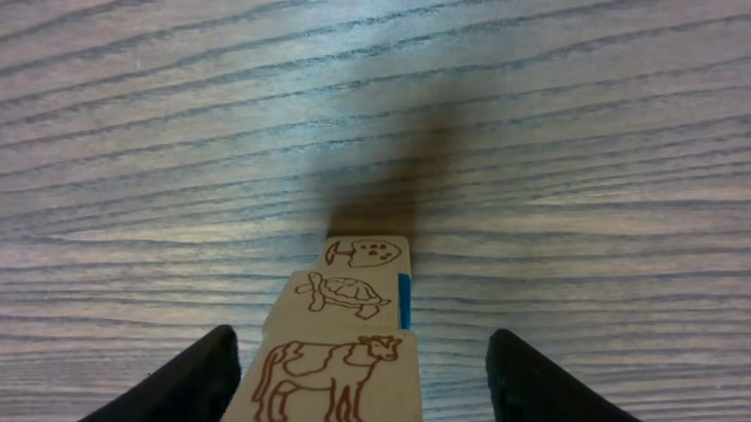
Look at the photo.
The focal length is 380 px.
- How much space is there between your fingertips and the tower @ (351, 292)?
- 0.6 inches
